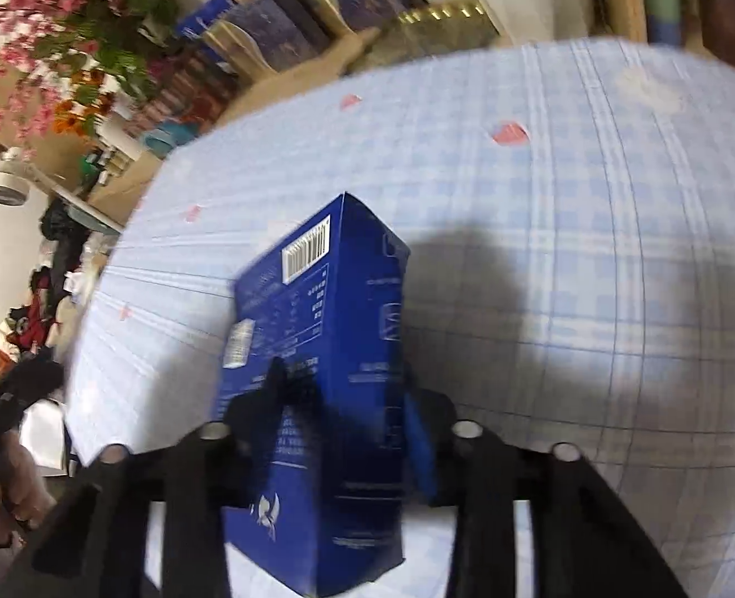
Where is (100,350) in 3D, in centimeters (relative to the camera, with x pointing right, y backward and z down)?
(-37.9, -37.7, 7.9)

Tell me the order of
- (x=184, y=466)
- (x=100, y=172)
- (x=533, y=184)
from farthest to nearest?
(x=100, y=172) > (x=533, y=184) > (x=184, y=466)

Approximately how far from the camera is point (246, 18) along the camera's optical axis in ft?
1.396

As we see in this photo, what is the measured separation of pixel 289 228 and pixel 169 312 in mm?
164

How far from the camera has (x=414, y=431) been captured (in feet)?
0.291

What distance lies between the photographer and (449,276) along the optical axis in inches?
7.48

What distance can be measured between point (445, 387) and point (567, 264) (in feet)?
0.299

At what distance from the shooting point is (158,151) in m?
0.636

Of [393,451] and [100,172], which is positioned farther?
[100,172]

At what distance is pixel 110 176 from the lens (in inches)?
44.89

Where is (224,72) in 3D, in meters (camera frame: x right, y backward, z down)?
(-0.315, -0.602, -0.514)

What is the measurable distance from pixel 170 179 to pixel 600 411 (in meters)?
0.633

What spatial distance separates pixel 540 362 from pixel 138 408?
349 mm

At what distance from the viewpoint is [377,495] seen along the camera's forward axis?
9.5 cm

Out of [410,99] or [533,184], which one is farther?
[410,99]

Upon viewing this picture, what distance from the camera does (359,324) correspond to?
116mm

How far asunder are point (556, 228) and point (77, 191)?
6.358 ft

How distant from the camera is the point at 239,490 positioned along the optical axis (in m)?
0.066

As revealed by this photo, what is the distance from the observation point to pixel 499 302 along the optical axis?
170 millimetres

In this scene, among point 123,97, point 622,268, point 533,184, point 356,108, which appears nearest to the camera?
point 622,268

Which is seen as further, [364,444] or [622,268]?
[622,268]

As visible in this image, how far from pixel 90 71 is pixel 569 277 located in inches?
47.39

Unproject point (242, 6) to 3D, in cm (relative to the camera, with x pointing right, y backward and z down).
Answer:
(-20.8, -40.7, -51.4)
